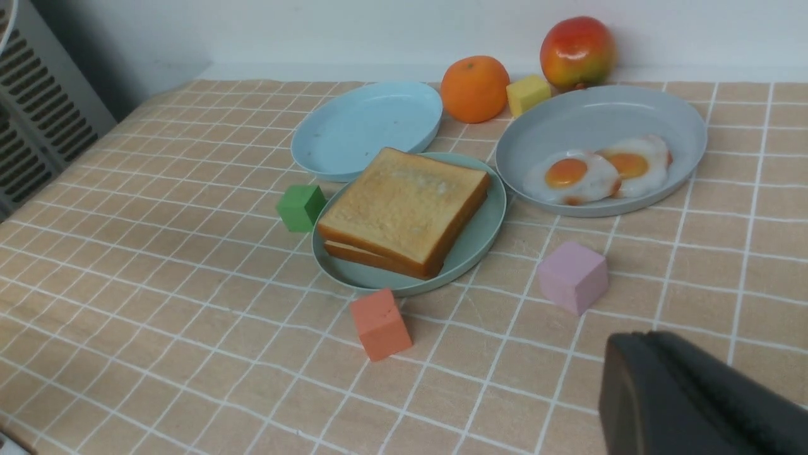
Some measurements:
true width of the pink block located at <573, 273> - 2.0 inches
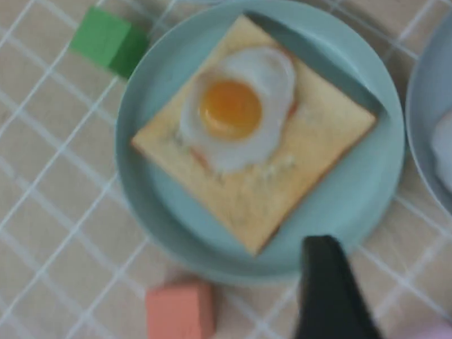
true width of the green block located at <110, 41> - 1.8 inches
